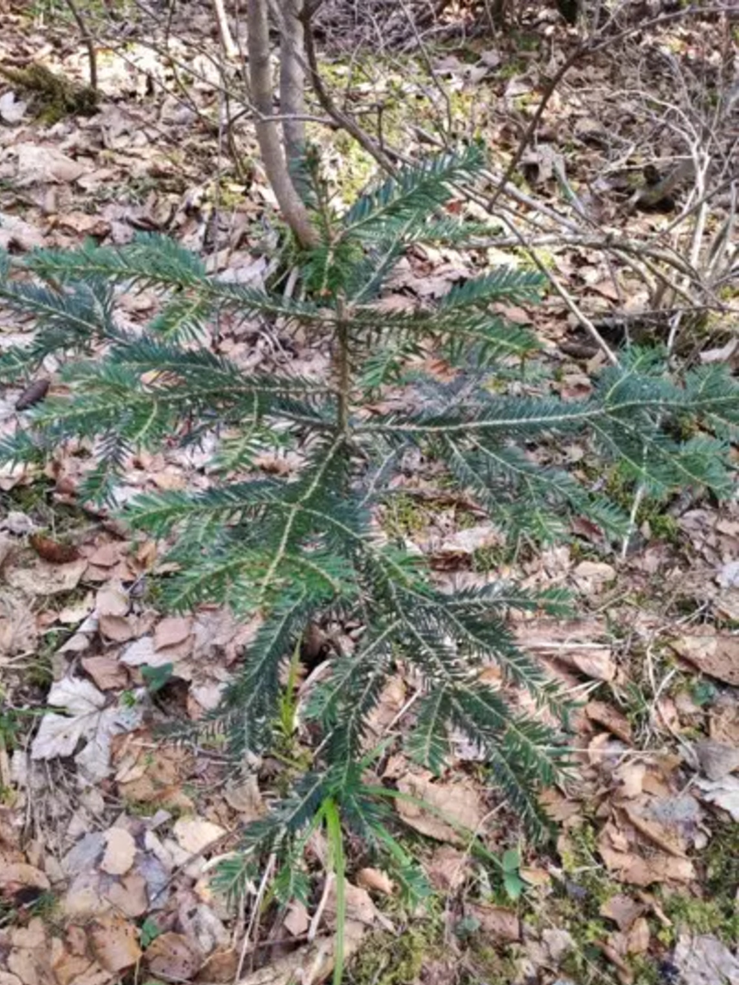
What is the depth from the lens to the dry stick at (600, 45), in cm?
77.3
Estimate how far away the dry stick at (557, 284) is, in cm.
94.1
